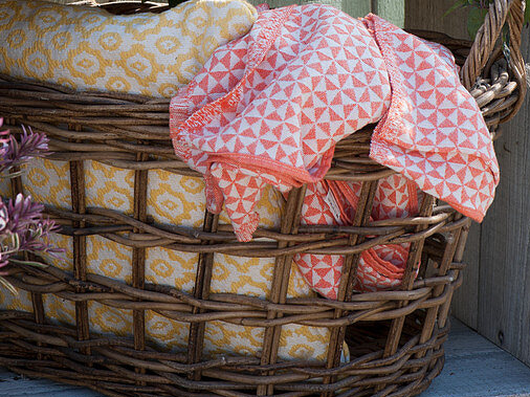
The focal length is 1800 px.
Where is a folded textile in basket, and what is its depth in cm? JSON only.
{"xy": [322, 105], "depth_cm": 183.3}
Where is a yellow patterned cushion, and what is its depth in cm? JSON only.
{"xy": [162, 261], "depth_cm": 195.7}
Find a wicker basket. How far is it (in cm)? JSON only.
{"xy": [199, 367], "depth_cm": 196.3}
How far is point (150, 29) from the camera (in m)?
1.931
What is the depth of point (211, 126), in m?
1.856
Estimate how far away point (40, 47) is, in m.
1.969
